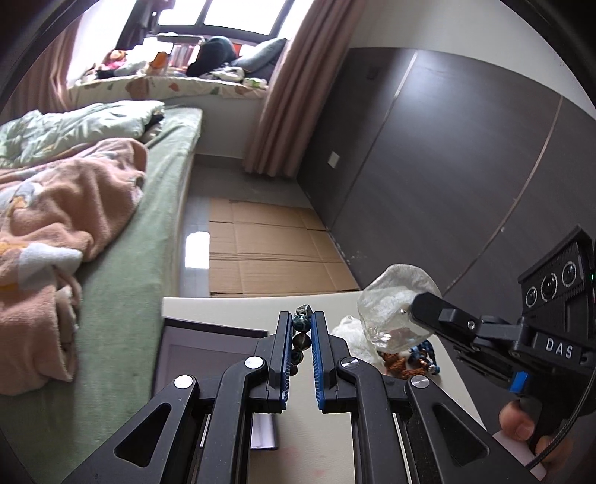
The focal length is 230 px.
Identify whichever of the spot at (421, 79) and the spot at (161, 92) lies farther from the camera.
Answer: The spot at (161, 92)
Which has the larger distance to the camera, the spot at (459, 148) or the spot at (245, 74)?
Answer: The spot at (245, 74)
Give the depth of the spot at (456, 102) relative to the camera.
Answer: Approximately 55.0 centimeters
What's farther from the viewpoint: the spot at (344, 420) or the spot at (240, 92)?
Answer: The spot at (240, 92)
